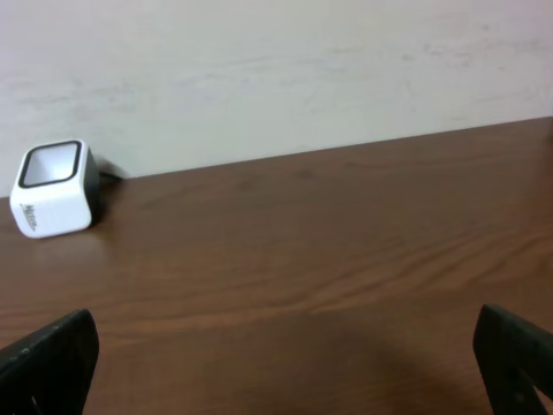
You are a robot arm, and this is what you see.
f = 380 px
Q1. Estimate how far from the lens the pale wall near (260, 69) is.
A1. Roughly 0.545m

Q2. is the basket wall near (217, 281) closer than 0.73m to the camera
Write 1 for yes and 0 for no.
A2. I can't see the basket wall here.

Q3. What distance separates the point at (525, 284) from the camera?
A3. Roughly 0.319m

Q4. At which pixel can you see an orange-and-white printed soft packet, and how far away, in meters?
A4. This photo doesn't show any orange-and-white printed soft packet.

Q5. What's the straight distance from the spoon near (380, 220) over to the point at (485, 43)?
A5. No spoon in view, so I can't say.

